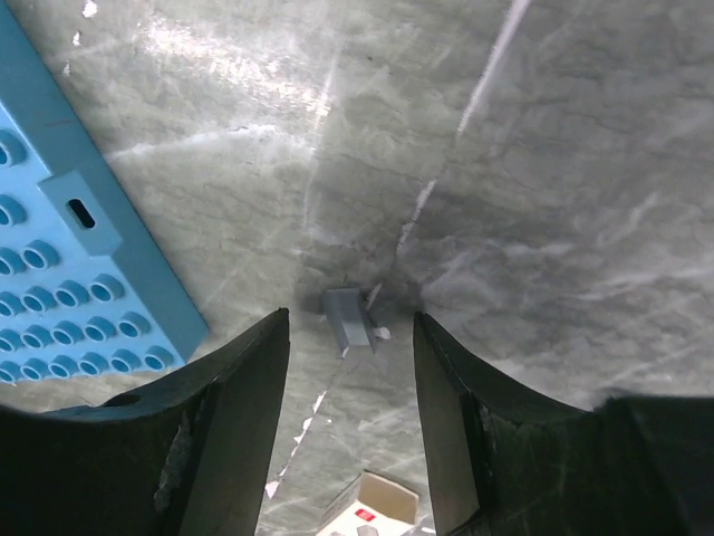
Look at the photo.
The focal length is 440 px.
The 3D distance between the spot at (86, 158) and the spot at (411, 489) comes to 19.6 centimetres.
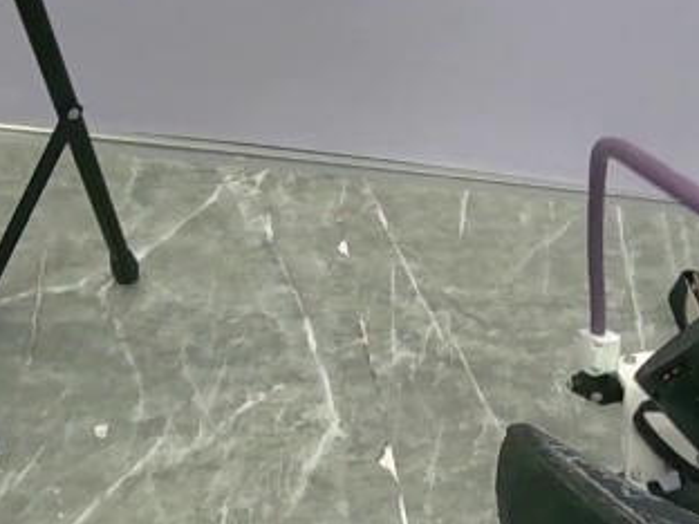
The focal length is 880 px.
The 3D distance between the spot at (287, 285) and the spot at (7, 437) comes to 23.0 centimetres.
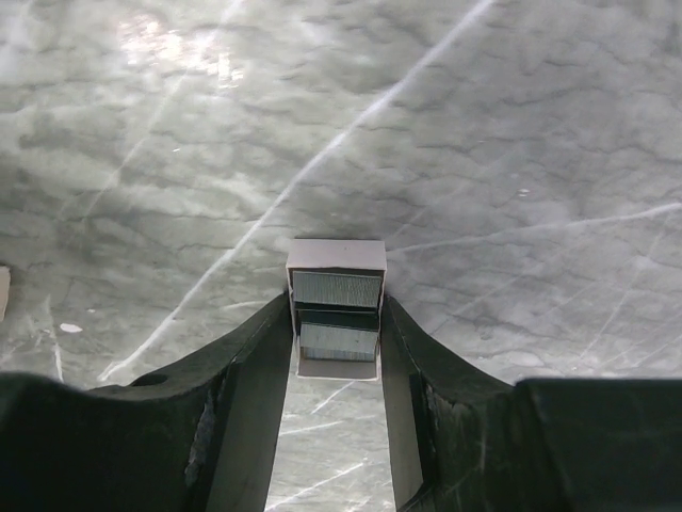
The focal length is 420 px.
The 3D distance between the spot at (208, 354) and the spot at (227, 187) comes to 5.3 centimetres.
